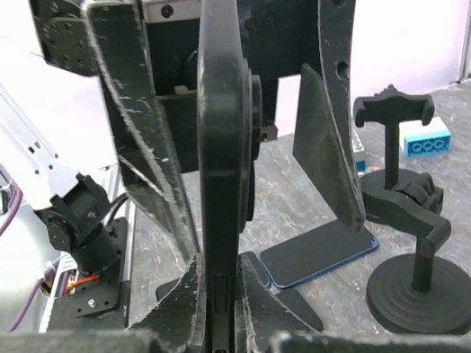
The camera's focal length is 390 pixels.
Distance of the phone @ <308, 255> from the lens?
20.1 inches
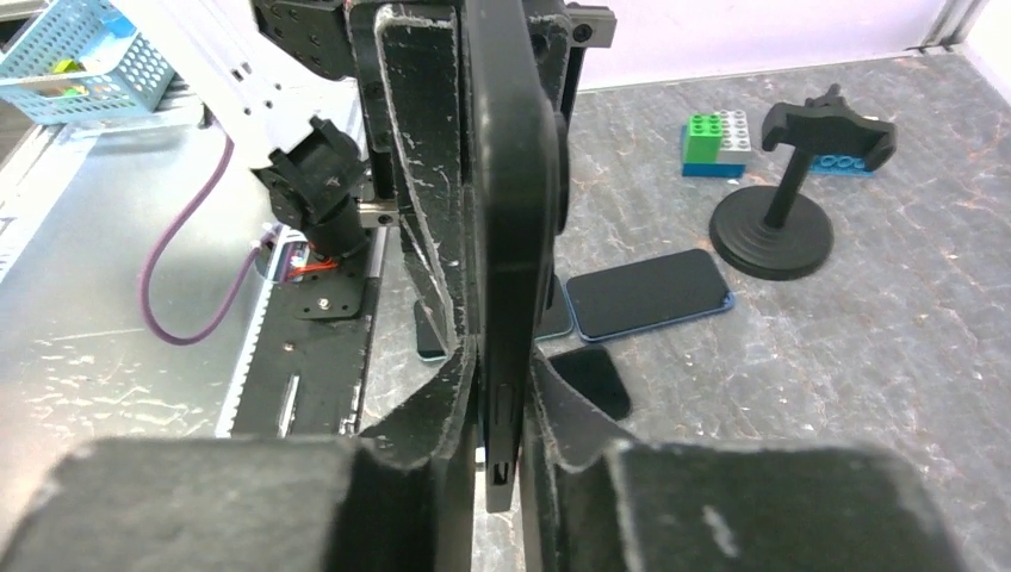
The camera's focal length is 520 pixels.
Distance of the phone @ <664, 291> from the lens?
19.1 inches
